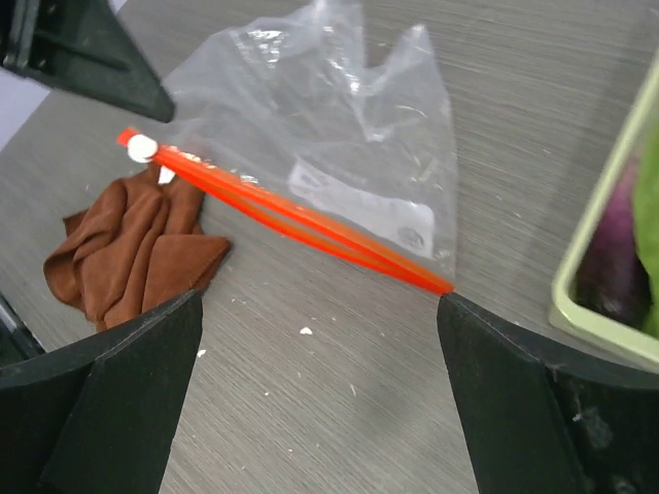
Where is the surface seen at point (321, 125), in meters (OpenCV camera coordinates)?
(-0.002, -0.135, 0.431)

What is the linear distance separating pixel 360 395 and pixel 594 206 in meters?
0.213

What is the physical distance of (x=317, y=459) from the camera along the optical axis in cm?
31.8

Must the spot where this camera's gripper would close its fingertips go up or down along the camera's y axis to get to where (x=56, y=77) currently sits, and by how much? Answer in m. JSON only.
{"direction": "up", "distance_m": 0.119}

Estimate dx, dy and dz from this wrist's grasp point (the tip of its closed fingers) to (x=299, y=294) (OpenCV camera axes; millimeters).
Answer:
(-21, 22, 223)

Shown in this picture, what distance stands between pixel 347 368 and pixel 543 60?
1.102ft

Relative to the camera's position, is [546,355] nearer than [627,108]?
Yes

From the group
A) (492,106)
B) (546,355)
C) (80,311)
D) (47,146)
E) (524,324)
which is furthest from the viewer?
(47,146)

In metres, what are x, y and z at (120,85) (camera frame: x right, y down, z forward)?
(-0.126, -0.103, 0.248)

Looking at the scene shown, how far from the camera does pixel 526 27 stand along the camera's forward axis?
0.393 meters

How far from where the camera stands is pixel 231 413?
1.161 ft

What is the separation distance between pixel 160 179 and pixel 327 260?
0.220 metres

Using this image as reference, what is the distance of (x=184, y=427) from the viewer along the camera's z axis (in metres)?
0.363

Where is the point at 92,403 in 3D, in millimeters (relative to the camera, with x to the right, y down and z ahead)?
(-46, 30, 80)

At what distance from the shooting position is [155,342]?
0.359 feet

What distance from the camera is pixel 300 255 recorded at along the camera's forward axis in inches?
15.21

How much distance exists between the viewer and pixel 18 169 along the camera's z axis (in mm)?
586

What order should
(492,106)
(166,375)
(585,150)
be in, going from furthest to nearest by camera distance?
(492,106) → (585,150) → (166,375)

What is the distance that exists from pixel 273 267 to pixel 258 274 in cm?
1.6

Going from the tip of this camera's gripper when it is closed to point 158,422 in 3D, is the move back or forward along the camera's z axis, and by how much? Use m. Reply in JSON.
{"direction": "back", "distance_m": 0.039}

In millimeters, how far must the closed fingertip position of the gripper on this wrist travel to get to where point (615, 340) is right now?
170

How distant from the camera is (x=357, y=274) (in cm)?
36.2

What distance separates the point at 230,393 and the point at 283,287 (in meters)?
0.106

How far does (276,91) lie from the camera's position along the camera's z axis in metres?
0.468

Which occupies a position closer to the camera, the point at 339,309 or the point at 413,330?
the point at 413,330

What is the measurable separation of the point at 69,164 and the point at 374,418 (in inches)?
20.42

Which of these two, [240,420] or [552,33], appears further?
[552,33]
